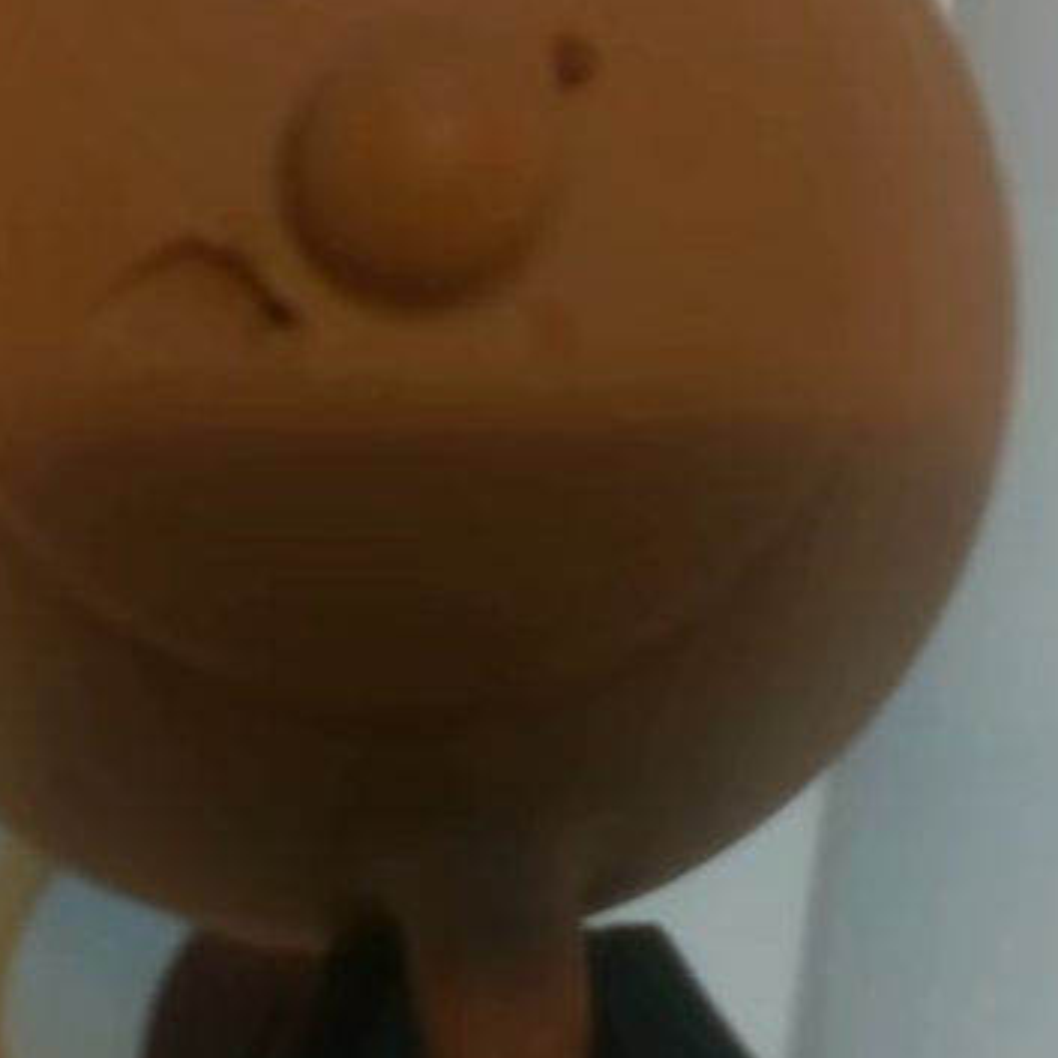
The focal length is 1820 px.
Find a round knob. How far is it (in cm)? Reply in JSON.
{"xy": [424, 145], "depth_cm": 11.1}
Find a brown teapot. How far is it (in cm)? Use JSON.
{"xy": [382, 319], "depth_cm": 11.3}
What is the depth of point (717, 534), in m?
0.115
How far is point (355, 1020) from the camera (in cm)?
10.2
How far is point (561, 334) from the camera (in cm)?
11.3
